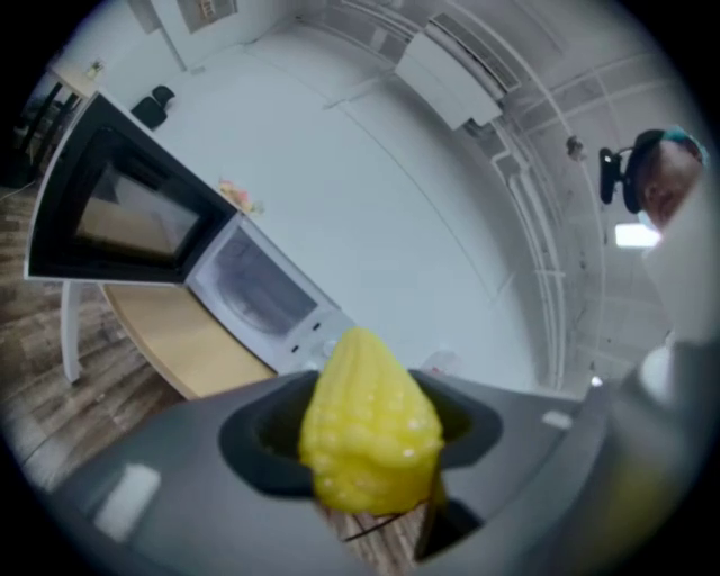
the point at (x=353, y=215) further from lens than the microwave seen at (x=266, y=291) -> Yes.
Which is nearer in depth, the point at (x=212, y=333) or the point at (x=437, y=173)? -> The point at (x=212, y=333).
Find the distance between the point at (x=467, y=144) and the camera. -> 5 feet.
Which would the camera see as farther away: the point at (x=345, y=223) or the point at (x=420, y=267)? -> The point at (x=420, y=267).
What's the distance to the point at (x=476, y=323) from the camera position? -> 5 feet.
